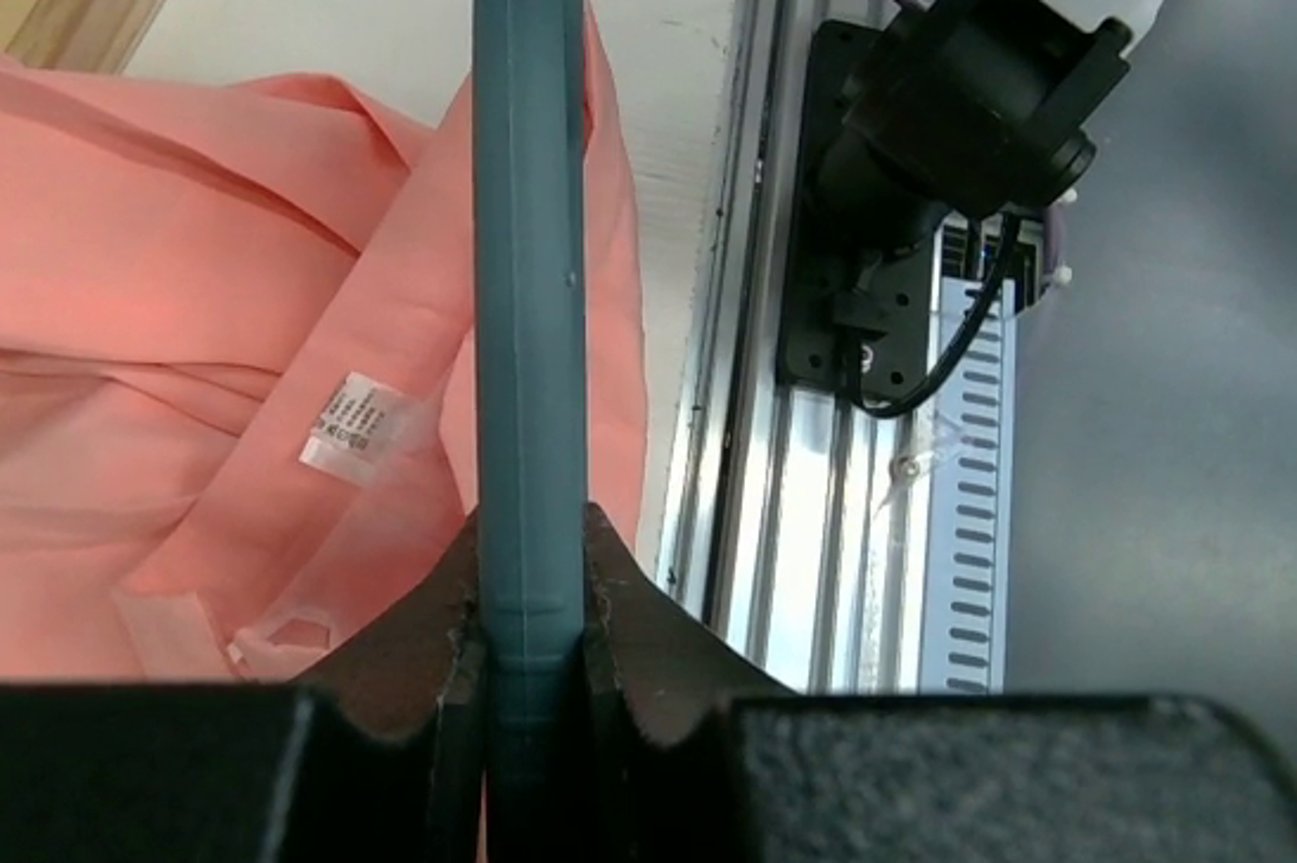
Judging by the image, how wide do you think the small white label @ (359, 423) is? 1.1 in
